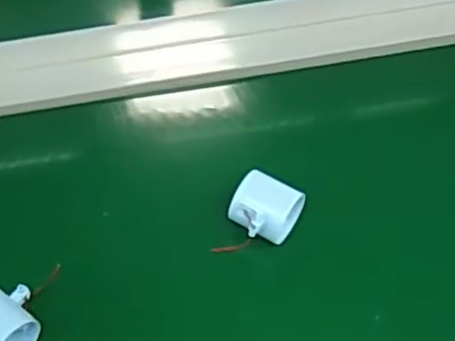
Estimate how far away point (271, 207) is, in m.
0.653
